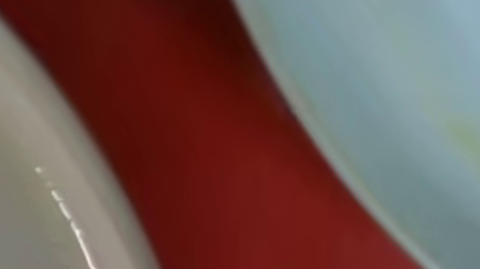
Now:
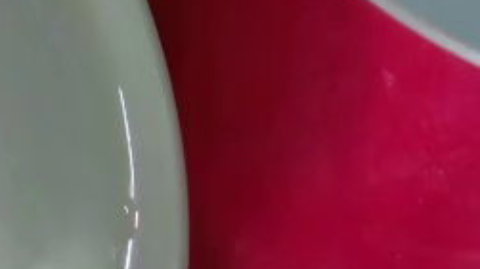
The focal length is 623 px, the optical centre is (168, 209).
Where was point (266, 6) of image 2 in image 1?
out of view
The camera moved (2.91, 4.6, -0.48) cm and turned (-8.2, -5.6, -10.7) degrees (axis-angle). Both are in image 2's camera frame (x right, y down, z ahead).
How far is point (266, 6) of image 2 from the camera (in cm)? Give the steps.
Same point in image 1: out of view, so can't triangulate
Estimated depth ≈ 9.7 cm
